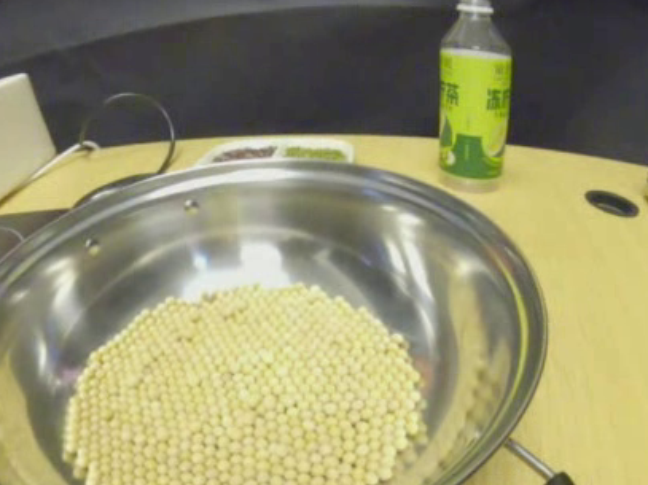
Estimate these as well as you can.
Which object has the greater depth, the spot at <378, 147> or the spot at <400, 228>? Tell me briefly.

The spot at <378, 147> is deeper.

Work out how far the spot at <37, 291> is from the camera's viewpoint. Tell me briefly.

Approximately 25.0 centimetres.

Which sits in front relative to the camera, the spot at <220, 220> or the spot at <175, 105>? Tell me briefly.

The spot at <220, 220>, it seems.

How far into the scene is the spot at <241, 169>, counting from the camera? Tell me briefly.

It's about 31.1 centimetres away.

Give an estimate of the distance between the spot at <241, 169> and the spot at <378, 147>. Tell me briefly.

About 33.0 centimetres, straight-line.

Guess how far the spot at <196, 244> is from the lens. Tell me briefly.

30.6 centimetres, roughly.

